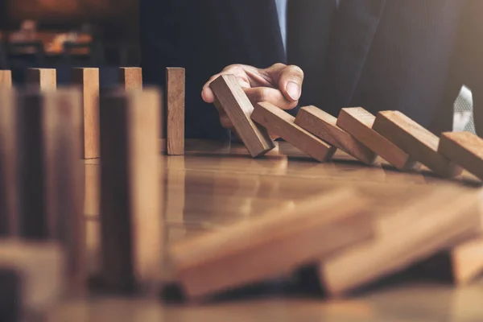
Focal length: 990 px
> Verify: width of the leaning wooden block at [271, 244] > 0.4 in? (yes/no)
yes
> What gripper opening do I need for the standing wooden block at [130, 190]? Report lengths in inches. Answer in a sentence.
It's about 0.8 in across.
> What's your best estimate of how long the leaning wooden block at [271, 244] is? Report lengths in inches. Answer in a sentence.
I'd put the leaning wooden block at [271, 244] at 2.9 in.
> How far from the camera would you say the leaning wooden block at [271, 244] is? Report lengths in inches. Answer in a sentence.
The leaning wooden block at [271, 244] sits about 14.0 in away.
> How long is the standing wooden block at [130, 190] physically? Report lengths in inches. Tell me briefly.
Approximately 2.8 in.
